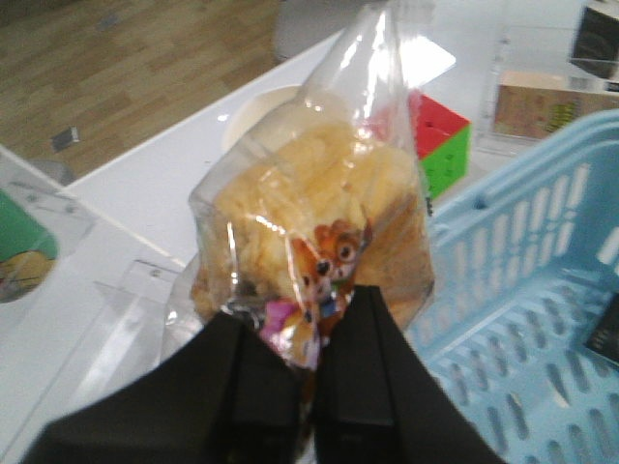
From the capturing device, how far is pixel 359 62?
0.406 ft

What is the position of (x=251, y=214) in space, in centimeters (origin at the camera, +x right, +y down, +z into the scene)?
(-1.2, 0.1, 10.0)

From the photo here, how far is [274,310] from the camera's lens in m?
0.093

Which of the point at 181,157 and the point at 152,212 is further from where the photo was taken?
the point at 181,157

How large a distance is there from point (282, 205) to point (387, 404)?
1.79 inches

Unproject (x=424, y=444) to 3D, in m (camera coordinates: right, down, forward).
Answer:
(0.016, 0.032, 0.066)

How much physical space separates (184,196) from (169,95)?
64.77 inches

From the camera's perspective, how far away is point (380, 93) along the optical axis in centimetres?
12.2

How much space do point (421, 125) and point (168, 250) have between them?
34.5cm

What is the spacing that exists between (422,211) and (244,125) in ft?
1.114

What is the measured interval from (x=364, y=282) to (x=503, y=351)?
1.213 feet

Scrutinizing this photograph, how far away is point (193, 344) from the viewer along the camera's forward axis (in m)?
0.085

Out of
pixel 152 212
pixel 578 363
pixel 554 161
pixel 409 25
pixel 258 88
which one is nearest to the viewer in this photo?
pixel 409 25

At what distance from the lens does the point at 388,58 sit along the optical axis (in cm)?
12.2

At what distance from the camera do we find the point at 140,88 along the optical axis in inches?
87.84

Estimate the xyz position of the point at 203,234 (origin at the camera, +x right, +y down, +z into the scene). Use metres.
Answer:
(-0.024, 0.005, 0.109)

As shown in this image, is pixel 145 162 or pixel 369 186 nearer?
pixel 369 186

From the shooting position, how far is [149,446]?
0.195 feet

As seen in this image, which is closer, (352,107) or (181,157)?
(352,107)

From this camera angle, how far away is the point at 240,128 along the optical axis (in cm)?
44.4

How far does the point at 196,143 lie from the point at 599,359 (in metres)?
0.563

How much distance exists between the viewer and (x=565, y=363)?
0.417m

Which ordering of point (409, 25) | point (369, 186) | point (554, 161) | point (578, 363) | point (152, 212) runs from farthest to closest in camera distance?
point (152, 212), point (578, 363), point (554, 161), point (409, 25), point (369, 186)
